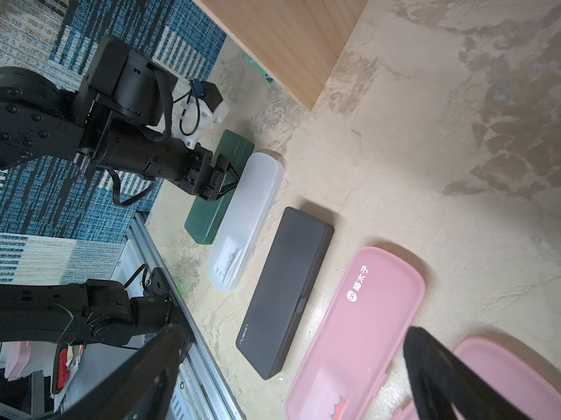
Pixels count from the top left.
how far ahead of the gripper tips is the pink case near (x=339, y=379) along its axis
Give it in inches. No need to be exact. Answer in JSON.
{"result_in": 3}

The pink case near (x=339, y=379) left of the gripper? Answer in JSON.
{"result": false}

